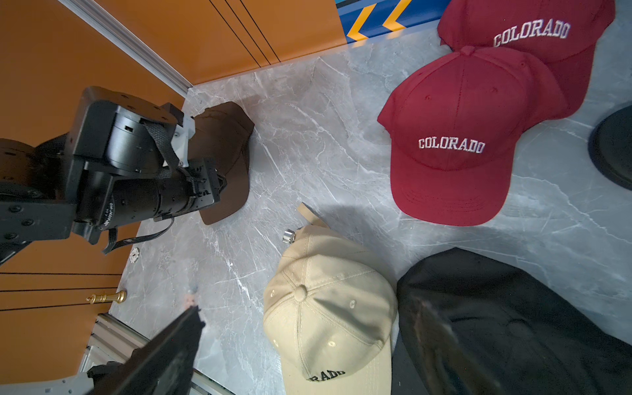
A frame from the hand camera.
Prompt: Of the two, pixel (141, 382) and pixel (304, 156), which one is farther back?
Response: pixel (304, 156)

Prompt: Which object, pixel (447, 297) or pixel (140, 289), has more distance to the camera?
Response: pixel (140, 289)

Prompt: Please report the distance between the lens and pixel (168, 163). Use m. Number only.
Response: 0.228

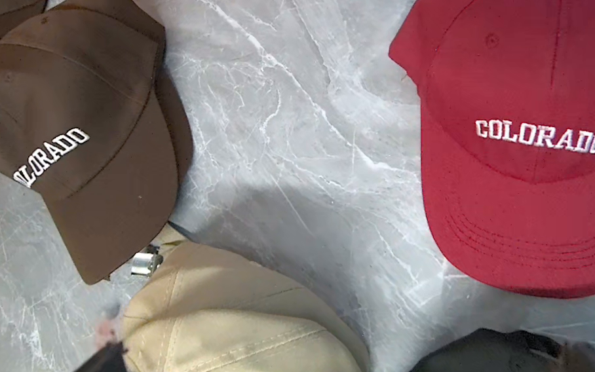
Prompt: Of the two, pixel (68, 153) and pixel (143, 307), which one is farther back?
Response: pixel (68, 153)

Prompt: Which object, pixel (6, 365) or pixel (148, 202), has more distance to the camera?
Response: pixel (6, 365)

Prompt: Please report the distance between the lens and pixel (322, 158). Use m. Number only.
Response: 0.398

